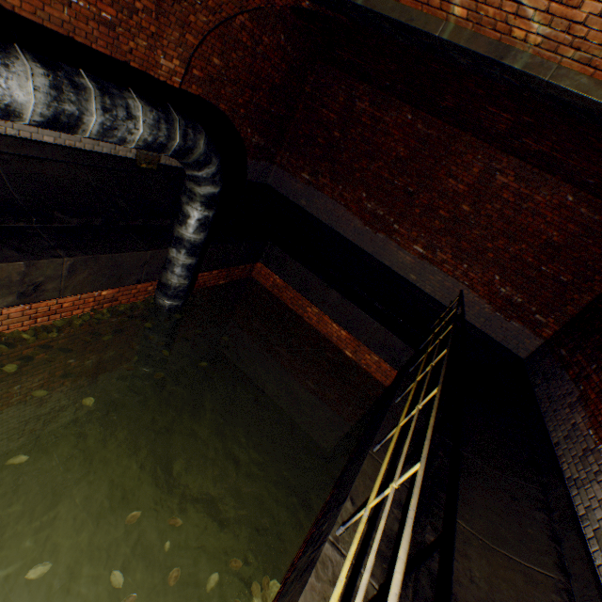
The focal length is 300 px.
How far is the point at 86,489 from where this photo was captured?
243 inches

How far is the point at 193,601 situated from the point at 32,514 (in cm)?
331

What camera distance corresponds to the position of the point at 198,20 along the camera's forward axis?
5281 millimetres

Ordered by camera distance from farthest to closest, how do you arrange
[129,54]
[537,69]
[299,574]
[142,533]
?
[142,533], [129,54], [537,69], [299,574]

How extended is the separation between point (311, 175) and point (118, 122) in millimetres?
7096

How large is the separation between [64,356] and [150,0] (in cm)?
613

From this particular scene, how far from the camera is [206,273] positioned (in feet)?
22.8

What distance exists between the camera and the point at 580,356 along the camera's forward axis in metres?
5.76

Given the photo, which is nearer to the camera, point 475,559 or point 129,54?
point 475,559

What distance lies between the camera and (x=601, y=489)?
11.8 feet

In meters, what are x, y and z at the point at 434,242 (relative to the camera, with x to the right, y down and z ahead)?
(3.67, -1.62, 8.30)

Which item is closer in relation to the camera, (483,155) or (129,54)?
(129,54)

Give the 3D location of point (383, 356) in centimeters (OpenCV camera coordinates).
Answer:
(199, 133, 729)

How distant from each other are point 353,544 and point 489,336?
750 centimetres

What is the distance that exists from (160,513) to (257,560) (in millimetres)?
2333

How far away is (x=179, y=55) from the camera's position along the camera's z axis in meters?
5.56

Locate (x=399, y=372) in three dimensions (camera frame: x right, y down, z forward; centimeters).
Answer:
(224, 162, 685)

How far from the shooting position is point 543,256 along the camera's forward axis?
23.6 feet

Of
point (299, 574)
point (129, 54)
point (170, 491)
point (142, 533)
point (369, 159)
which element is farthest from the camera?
point (369, 159)

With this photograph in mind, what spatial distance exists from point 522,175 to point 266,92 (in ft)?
21.9

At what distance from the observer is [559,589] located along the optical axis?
118 inches

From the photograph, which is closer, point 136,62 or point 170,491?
point 136,62

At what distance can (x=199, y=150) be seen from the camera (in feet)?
13.8
